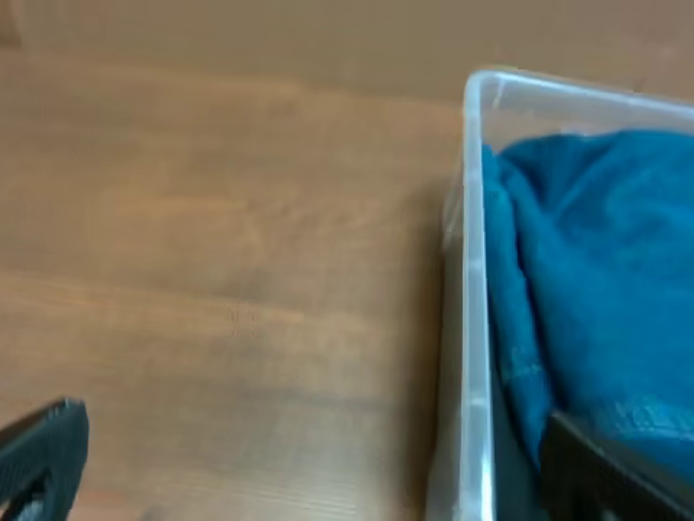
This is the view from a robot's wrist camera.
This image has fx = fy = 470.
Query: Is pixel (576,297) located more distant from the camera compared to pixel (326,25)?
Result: nope
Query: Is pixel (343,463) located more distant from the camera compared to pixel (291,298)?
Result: nope
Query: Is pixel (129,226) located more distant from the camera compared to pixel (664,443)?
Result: yep
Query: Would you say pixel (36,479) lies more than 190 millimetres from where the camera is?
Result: nope
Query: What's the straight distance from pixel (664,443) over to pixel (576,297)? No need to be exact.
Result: roughly 82 millimetres
